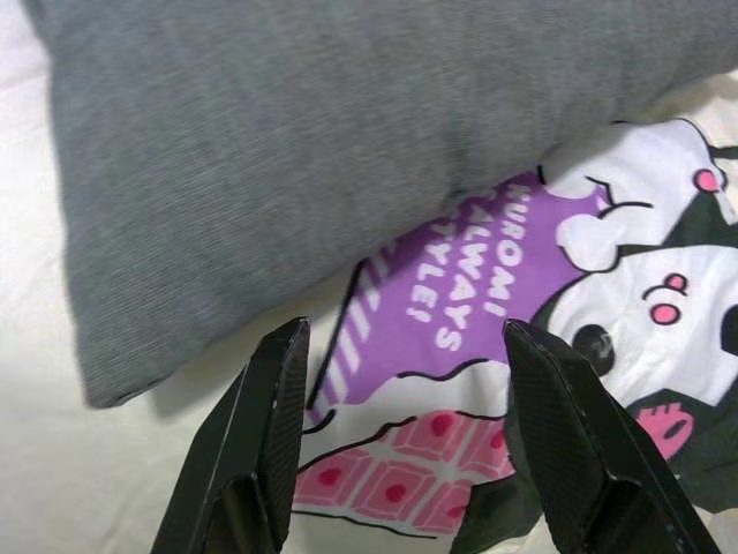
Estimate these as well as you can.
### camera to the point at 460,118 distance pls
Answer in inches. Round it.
5

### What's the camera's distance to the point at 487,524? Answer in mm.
185

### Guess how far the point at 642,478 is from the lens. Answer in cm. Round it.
7

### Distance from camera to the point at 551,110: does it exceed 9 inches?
no

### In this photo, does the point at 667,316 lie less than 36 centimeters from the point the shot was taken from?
yes

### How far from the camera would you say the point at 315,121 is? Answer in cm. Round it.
12

